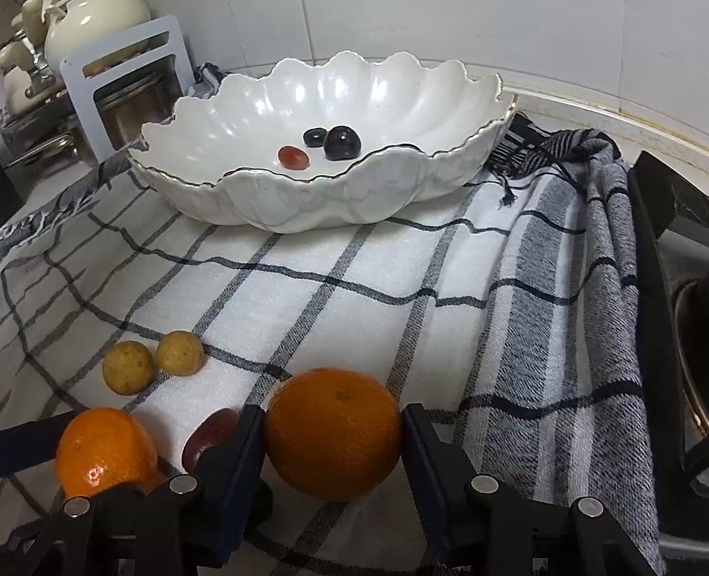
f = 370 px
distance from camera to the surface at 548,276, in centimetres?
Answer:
Approx. 17.3 cm.
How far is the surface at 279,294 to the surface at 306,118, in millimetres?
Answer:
Approx. 225 mm.
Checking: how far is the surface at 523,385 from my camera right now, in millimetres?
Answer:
Approx. 132 mm.
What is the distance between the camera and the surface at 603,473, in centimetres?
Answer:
Approx. 8.4 cm.
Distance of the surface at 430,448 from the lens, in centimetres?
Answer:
Approx. 9.0 cm.
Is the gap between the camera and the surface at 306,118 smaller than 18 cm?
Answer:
No.
